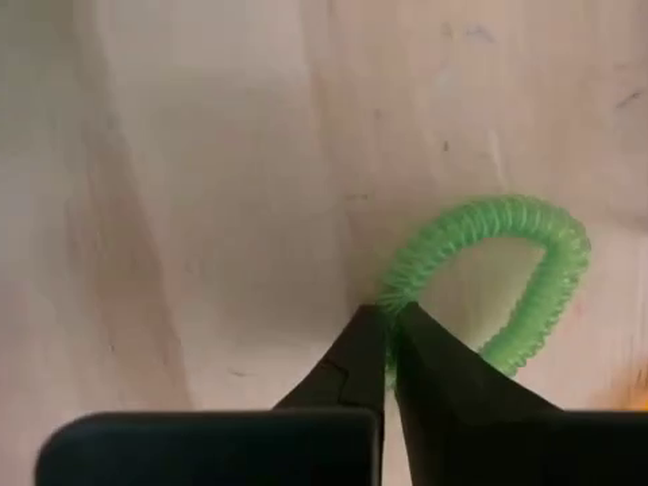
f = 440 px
The spot at (533,205) sits 10 centimetres from the camera.
The distance between the lens and the spot at (284,263) is 9 centimetres.
The distance between the camera and the spot at (625,42) comes out to 9 centimetres.
The difference in camera distance, the spot at (617,401) minus the spot at (149,204), is 3 centimetres.
From where the picture was taken, the spot at (520,377) is about 11 centimetres away.
